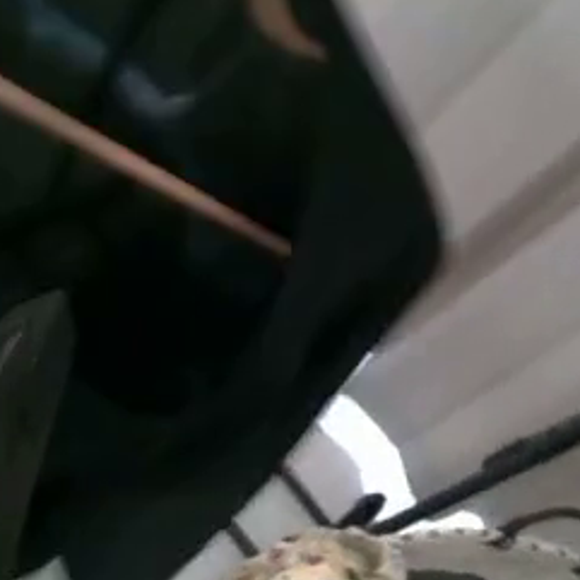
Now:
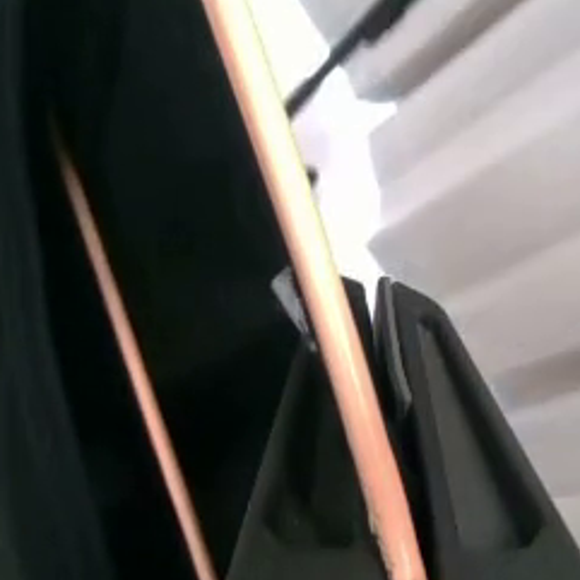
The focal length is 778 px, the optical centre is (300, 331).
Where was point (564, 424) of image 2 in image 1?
[450, 333]
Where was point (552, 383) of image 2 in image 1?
[427, 299]
